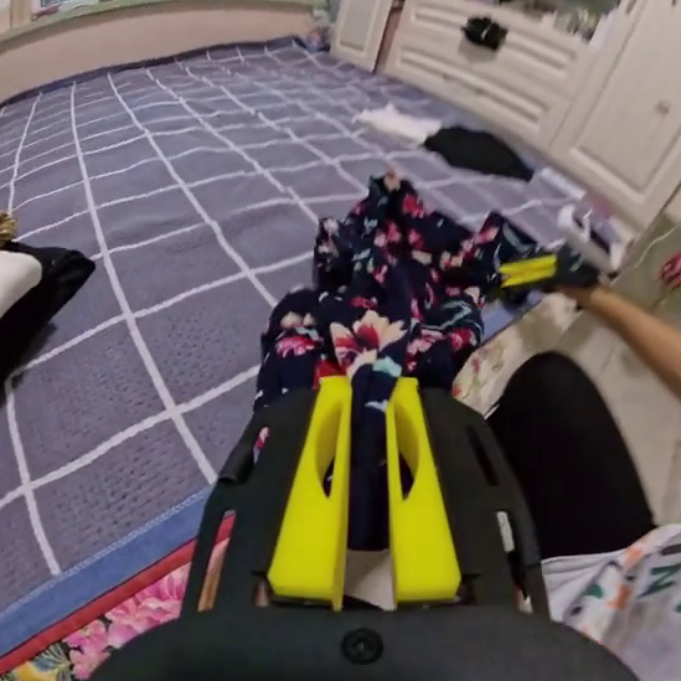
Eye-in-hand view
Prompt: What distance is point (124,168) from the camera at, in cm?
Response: about 62.5 centimeters

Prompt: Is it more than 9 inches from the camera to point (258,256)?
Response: yep

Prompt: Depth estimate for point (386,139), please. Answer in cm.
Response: about 95.6 centimeters

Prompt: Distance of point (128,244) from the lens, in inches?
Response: about 18.8 inches

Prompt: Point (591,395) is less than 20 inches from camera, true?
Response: yep

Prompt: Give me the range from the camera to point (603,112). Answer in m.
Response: about 0.859 meters

